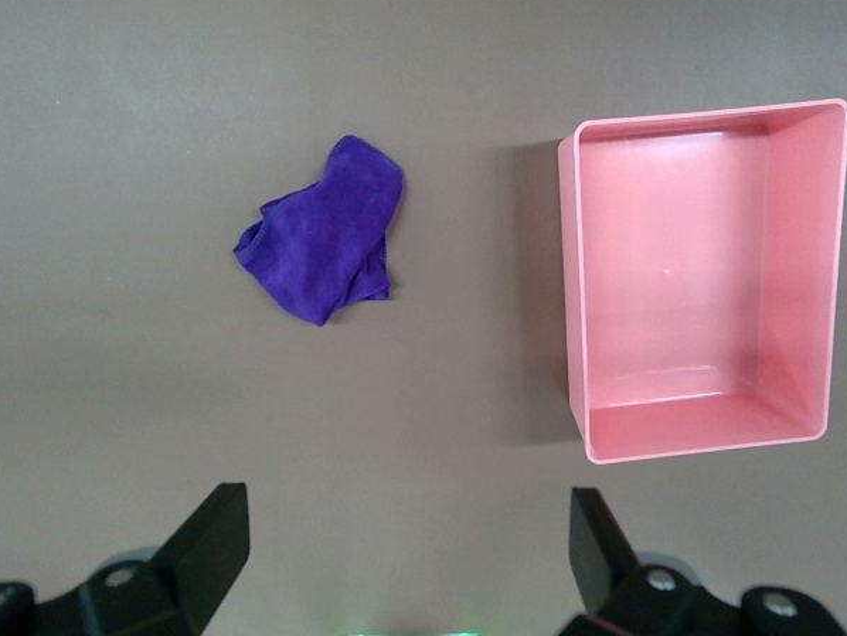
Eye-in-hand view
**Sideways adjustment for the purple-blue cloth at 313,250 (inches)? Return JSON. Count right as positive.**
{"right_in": -4.7}

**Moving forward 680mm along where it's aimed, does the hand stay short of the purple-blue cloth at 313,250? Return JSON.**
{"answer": false}

